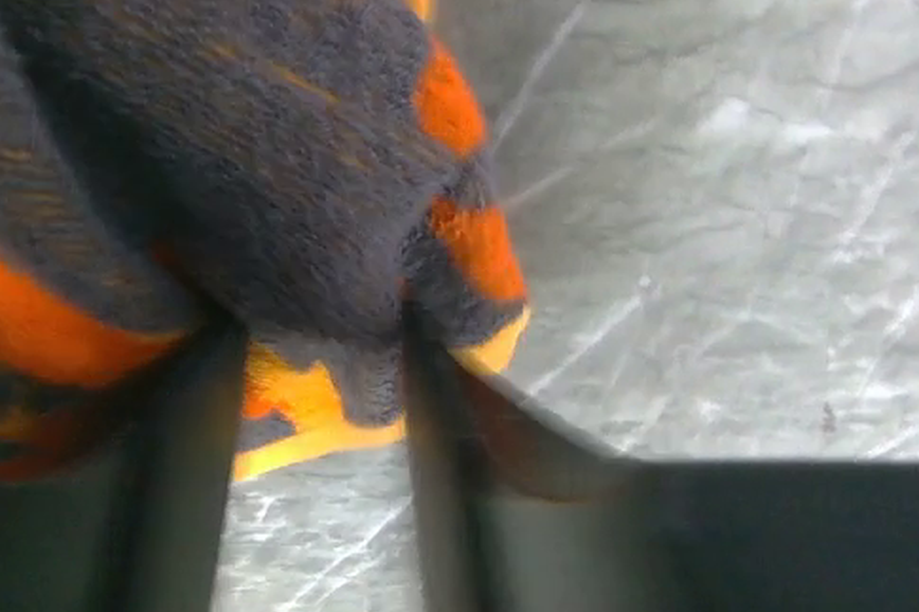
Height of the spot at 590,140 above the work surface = 0 mm
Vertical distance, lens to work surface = 105 mm
